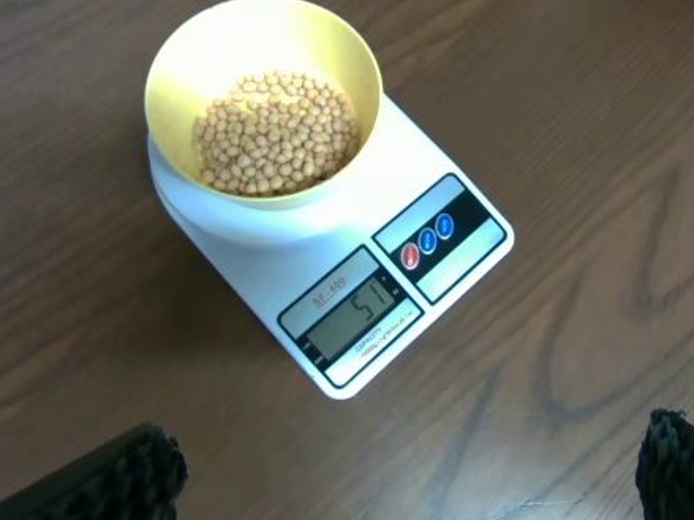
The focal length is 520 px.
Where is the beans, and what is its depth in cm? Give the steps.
Position in the image: (277, 135)
Endpoints: (198, 151), (356, 113)
Apparent span = sqrt((356 - 198)^2 + (151 - 113)^2) = 163 px
Real span: about 9.3 cm
Distance = focal length * real span / apparent span = 520 * 9.3 / 163 = 29.7 cm
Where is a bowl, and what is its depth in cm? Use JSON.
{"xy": [269, 30], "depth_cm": 28.9}
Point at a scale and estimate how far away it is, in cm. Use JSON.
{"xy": [446, 199], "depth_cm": 32.1}
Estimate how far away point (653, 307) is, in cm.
33.4
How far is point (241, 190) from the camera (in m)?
0.283
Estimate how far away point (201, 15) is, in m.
0.267
